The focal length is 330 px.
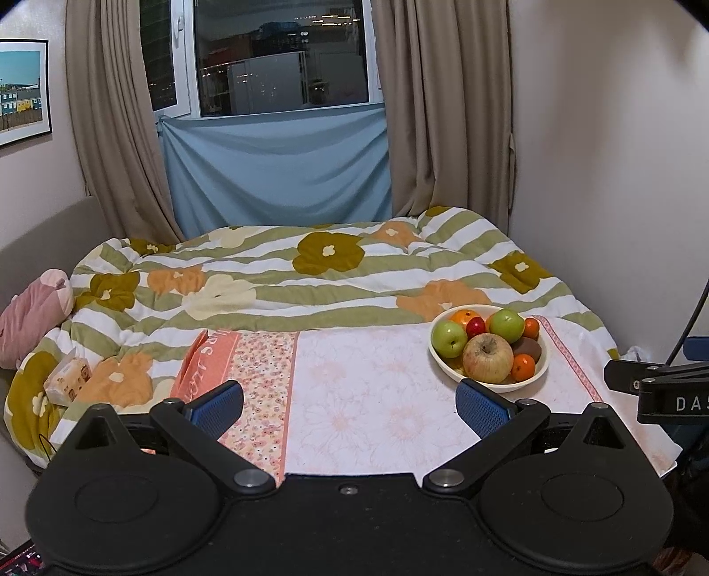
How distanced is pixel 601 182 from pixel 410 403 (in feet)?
3.523

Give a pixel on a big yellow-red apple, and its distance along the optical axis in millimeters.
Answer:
(488, 358), 405 millimeters

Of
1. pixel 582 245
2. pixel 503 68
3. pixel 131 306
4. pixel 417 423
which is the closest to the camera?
pixel 417 423

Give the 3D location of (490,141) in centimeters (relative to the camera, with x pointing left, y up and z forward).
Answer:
(-67.9, 81.3, 135.3)

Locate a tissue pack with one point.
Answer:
(67, 375)

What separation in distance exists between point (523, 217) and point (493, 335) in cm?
126.7

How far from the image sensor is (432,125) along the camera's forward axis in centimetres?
120.6

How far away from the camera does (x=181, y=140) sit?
4.460 ft

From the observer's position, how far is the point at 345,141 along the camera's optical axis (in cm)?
148.6

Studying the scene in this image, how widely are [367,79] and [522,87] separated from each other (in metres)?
0.757

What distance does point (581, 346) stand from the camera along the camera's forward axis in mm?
477

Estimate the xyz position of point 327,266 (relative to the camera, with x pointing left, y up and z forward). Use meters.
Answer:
(0.077, 0.144, 1.115)

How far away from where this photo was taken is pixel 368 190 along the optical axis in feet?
5.362

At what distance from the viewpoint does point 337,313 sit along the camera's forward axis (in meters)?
0.923

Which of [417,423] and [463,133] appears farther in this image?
[463,133]

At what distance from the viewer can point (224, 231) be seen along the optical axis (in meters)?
1.395

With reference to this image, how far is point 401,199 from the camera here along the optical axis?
1497 mm

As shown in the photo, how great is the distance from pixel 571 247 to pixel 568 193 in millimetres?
219

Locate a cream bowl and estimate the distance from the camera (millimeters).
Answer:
(540, 371), 409 millimeters

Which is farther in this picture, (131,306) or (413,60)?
(413,60)

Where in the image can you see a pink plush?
[31, 317]
